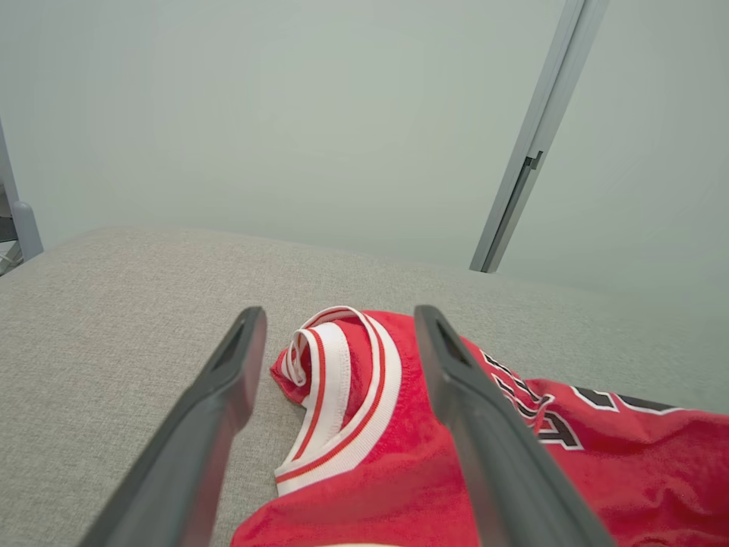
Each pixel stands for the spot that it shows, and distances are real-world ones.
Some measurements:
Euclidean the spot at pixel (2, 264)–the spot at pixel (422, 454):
1.266 meters.
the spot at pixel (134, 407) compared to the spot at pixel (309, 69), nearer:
The spot at pixel (134, 407).
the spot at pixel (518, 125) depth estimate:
0.699 meters.
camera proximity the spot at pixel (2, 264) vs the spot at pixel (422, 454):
The spot at pixel (422, 454).
